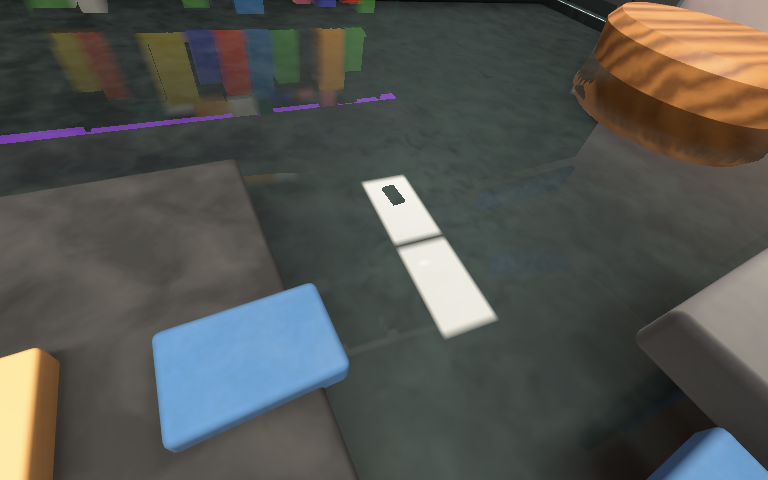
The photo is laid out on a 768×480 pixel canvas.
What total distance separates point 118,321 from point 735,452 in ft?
1.152

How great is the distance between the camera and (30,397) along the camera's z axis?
151 mm

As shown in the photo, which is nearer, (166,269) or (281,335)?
(281,335)

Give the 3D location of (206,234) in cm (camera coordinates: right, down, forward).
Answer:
(-12.8, -0.4, 24.5)

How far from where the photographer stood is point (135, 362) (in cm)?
18.2

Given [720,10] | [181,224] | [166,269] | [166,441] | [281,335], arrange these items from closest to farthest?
[166,441] < [281,335] < [166,269] < [181,224] < [720,10]

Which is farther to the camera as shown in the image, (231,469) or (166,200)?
(166,200)

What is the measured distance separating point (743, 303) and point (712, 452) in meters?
0.105

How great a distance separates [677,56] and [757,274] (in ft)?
1.512

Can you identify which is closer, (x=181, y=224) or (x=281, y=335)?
(x=281, y=335)

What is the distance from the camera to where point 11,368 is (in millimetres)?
157

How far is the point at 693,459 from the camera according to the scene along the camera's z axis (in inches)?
7.06

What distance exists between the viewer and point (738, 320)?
0.707ft

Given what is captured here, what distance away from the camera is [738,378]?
19.4cm

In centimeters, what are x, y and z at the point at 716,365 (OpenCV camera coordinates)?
(19.8, 7.5, 20.2)

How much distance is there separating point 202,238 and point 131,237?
46mm

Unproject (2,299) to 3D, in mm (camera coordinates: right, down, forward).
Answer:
(-219, 34, 194)

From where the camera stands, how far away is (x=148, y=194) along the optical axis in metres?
0.262

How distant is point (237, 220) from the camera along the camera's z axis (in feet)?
0.845

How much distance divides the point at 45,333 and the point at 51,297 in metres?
0.024

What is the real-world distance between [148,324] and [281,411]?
9.5cm

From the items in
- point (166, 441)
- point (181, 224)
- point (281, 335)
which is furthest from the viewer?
point (181, 224)

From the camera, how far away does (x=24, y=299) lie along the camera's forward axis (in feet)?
0.644
